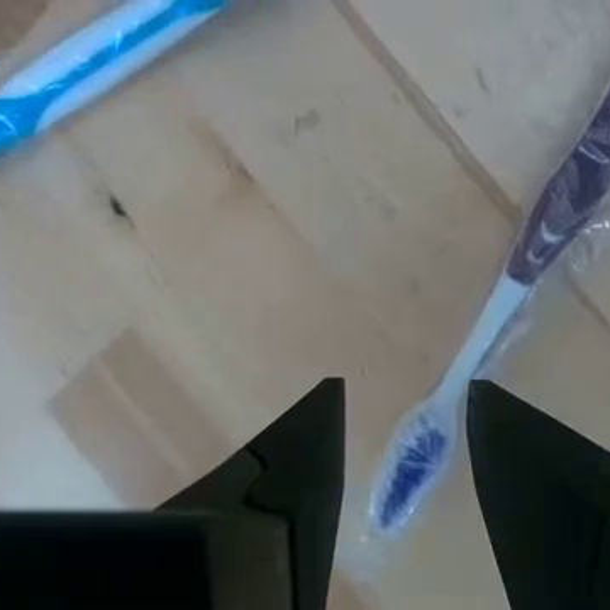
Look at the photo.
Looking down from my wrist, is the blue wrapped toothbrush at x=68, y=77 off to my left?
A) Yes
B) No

A)

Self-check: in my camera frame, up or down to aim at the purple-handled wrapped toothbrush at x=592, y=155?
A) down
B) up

B)

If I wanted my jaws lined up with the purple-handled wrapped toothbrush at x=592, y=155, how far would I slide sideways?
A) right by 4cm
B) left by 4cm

A)

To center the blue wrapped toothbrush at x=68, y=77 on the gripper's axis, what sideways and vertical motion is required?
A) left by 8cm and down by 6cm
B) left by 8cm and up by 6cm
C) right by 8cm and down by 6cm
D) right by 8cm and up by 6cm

B)

